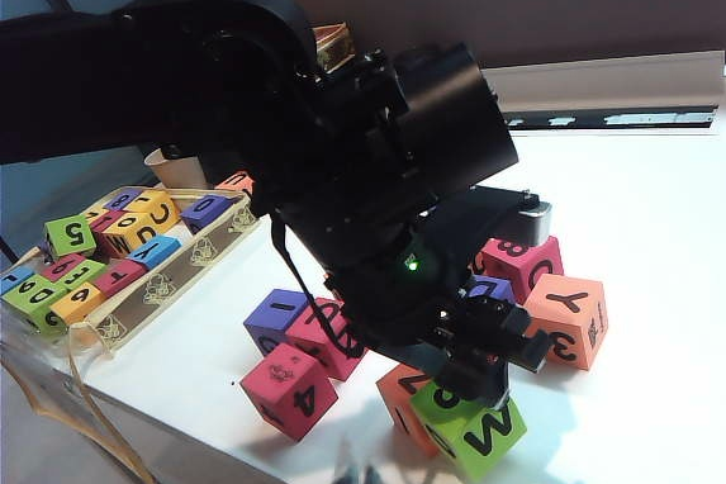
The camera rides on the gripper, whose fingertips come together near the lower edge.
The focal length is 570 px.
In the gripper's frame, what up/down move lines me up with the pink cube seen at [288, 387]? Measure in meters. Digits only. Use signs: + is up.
-0.252
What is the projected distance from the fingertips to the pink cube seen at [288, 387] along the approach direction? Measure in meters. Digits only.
0.273
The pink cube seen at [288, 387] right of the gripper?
No.
